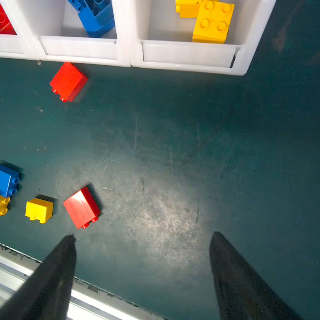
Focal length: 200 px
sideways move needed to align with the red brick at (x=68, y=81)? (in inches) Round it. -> Measured sideways from the fingers, the position of the red brick at (x=68, y=81) is 3 in to the left.
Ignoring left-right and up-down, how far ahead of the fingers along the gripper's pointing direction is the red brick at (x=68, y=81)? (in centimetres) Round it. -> The axial distance from the jaws to the red brick at (x=68, y=81) is 19 cm.
